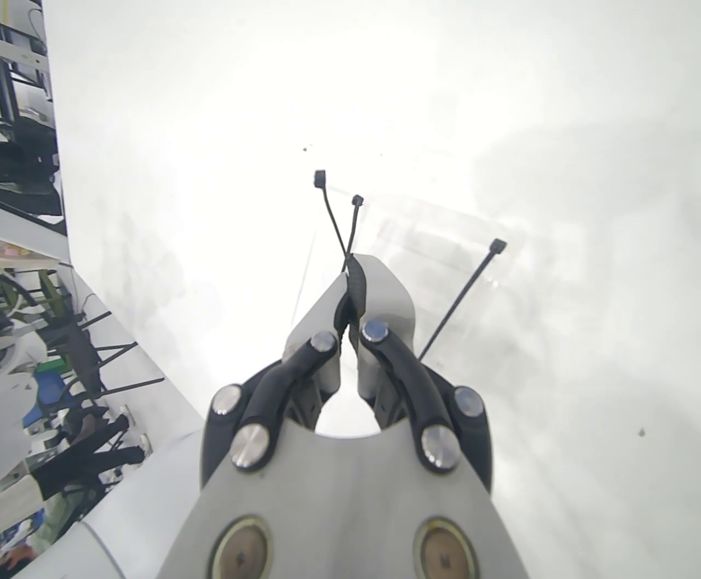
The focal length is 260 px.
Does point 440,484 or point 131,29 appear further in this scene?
point 131,29

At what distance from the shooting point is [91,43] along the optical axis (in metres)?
0.306

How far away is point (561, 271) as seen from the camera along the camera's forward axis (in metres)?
0.119

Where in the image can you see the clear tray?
(415, 230)

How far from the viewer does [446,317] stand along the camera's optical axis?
0.150 meters

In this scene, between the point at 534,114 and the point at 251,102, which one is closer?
the point at 534,114

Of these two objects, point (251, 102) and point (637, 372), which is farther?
point (251, 102)

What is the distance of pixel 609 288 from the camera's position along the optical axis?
0.112 meters

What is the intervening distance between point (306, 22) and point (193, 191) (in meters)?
0.183

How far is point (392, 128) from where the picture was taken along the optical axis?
14.4 centimetres

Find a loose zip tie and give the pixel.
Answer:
(466, 290)

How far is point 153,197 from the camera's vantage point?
29.6 cm

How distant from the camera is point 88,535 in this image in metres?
0.358

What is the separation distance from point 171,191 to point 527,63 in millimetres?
328

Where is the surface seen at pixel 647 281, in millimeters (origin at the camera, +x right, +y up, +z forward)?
(125, -2, 106)

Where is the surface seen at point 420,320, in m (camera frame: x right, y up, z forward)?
(0.042, -0.028, 0.159)

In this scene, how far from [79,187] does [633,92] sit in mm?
665

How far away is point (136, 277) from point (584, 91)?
50.4 cm

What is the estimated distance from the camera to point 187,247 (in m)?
0.280
